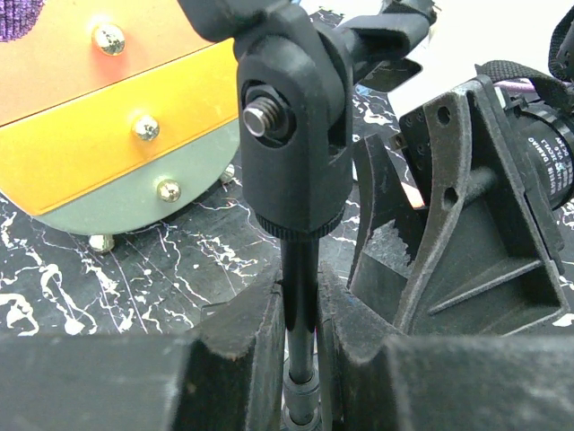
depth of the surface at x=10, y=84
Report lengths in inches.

10.4

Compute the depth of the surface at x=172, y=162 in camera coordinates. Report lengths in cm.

37.9

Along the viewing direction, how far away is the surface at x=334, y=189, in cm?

8.3

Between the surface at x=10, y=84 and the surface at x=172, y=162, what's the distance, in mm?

141

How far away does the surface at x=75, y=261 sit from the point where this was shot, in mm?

411

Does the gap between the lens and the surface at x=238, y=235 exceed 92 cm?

No

